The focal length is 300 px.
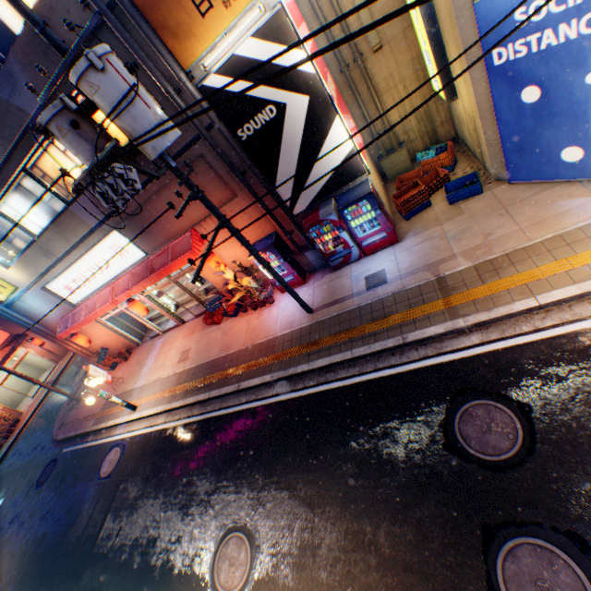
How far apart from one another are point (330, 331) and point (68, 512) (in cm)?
1236

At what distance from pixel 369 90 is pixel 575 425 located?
419 inches

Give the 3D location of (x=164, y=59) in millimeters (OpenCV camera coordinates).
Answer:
(-3069, -5542, 6941)

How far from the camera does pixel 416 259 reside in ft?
28.2

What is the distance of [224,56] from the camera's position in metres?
7.11

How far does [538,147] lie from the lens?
700 cm

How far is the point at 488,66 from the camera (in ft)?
21.1

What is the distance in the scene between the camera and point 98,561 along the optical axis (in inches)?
349

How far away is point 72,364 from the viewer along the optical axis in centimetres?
2352

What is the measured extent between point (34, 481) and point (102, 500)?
7502mm

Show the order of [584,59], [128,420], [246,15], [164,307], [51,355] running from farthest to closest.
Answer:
[51,355]
[164,307]
[128,420]
[246,15]
[584,59]

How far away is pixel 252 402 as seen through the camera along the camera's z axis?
9227 millimetres

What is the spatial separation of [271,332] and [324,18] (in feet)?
32.5

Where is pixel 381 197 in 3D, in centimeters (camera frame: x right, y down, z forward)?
(290, -330, 992)

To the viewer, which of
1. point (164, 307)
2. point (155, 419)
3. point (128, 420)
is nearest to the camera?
point (155, 419)

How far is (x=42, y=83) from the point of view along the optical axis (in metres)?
7.82

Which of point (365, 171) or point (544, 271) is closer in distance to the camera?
point (544, 271)

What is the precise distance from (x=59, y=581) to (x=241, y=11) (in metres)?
16.7

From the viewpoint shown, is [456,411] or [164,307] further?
[164,307]

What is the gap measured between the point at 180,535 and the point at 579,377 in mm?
9658

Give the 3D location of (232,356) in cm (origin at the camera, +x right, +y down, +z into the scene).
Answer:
(-235, 228, 1099)

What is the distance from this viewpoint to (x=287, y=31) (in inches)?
258

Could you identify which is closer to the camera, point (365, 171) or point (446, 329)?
point (446, 329)
